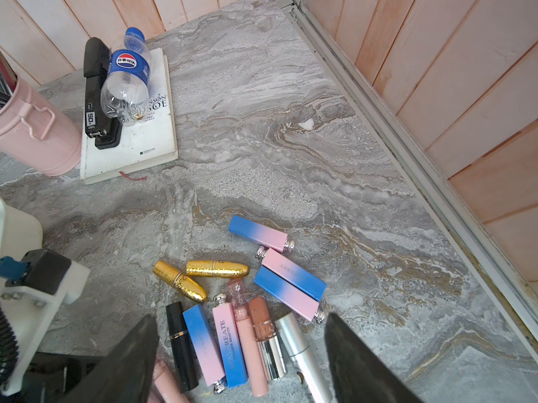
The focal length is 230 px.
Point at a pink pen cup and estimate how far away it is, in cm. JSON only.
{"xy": [29, 130], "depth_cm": 29.5}
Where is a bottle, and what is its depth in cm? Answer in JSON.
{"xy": [123, 94], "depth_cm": 31.4}
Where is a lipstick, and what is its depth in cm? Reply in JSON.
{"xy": [265, 328], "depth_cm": 23.3}
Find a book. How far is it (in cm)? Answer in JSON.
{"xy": [146, 148], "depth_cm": 34.0}
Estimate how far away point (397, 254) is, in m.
0.258
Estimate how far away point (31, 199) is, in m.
0.363
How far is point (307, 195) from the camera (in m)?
0.297
